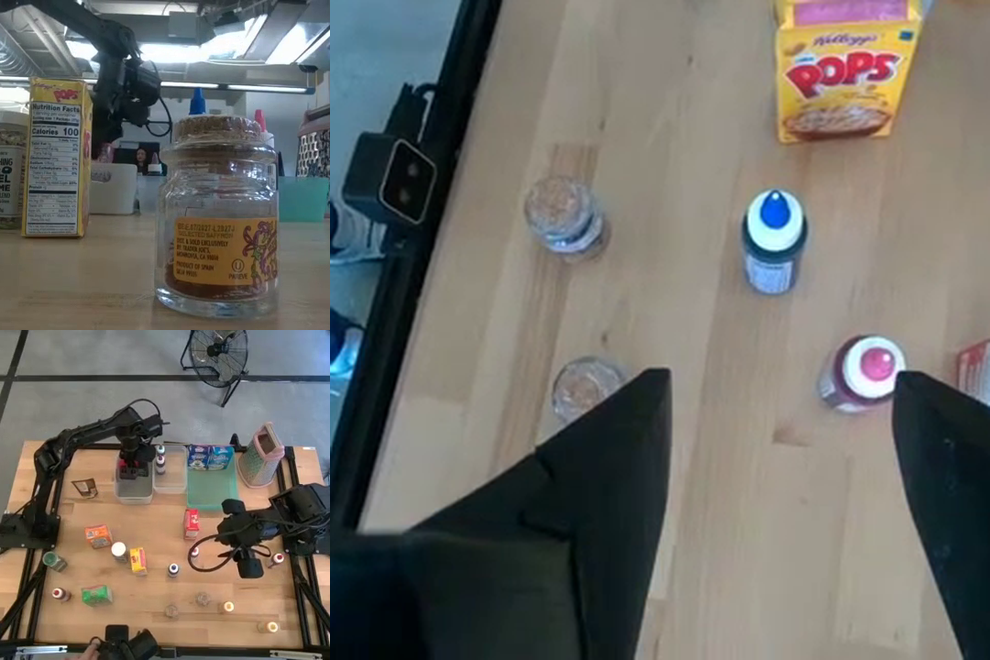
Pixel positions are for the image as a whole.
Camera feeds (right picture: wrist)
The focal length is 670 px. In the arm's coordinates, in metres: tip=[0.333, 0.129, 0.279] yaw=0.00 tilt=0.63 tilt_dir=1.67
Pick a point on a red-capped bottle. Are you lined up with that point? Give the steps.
Red-capped bottle: pixel (866, 372)
Where the gripper would land if lowered vertically: (781, 451)
Gap right in the picture ~ 0.038 m
Gap up in the picture ~ 0.033 m
Picture right, in the arm's axes = (cos(yaw), sin(yaw)) = (cos(0.00), sin(0.00)) = (1.000, 0.000)
Picture up, in the arm's axes = (-sin(yaw), cos(yaw)) = (0.000, 1.000)
Move = gap right * picture right + gap up * picture up = 0.038 * (1.000, 0.000) + 0.033 * (0.000, 1.000) = (0.038, 0.033) m
Goal = tip + move = (0.333, 0.129) + (0.038, 0.033) = (0.371, 0.162) m
Length of the move = sqrt(0.038**2 + 0.033**2) = 0.050 m
Lined up (within 0.02 m)? 0.050 >= 0.02, so no
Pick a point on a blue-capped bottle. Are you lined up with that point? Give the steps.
Blue-capped bottle: pixel (773, 241)
Where the gripper would land if lowered vertically: (781, 451)
Gap right in the picture ~ -0.003 m
Gap up in the picture ~ 0.097 m
Picture right, in the arm's axes = (cos(yaw), sin(yaw)) = (cos(0.00), sin(0.00)) = (1.000, 0.000)
Picture up, in the arm's axes = (-sin(yaw), cos(yaw)) = (0.000, 1.000)
Move = gap right * picture right + gap up * picture up = -0.003 * (1.000, 0.000) + 0.097 * (0.000, 1.000) = (-0.003, 0.097) m
Goal = tip + move = (0.333, 0.129) + (-0.003, 0.097) = (0.330, 0.226) m
Length of the move = sqrt((-0.003)**2 + 0.097**2) = 0.097 m
Lined up (within 0.02 m)? 0.097 >= 0.02, so no
